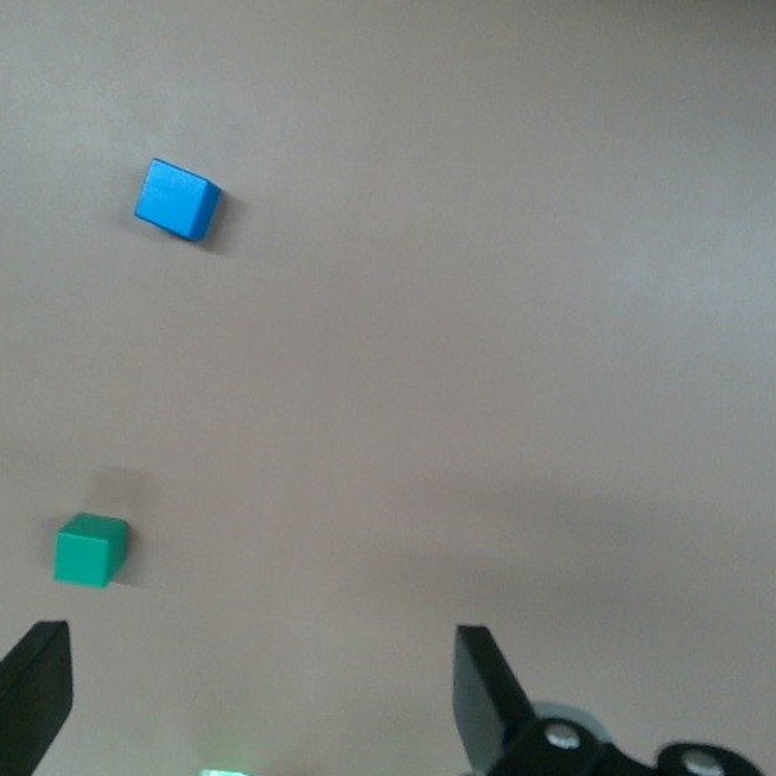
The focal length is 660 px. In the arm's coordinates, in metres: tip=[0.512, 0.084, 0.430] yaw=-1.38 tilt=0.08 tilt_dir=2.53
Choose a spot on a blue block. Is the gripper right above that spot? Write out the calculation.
Blue block: at (179, 199)
Going straight down, the gripper lands at: (324, 386)
Gap right in the image ≈ -0.112 m
Gap up in the image ≈ 0.159 m
Image right, in the arm's axes = (cos(yaw), sin(yaw)) = (cos(-1.38), sin(-1.38)) = (0.190, -0.982)
Image up, in the arm's axes = (-sin(yaw), cos(yaw)) = (0.982, 0.190)
Move = gap right · image right + gap up · image up = -0.112 · (0.190, -0.982) + 0.159 · (0.982, 0.190) = (0.135, 0.140) m
Target = tip + move = (0.512, 0.084) + (0.135, 0.140) = (0.647, 0.224) m
Length of the move = √(0.135² + 0.140²) = 0.194 m
Lined up (within 0.02 m)? 0.194 ≥ 0.02, so no
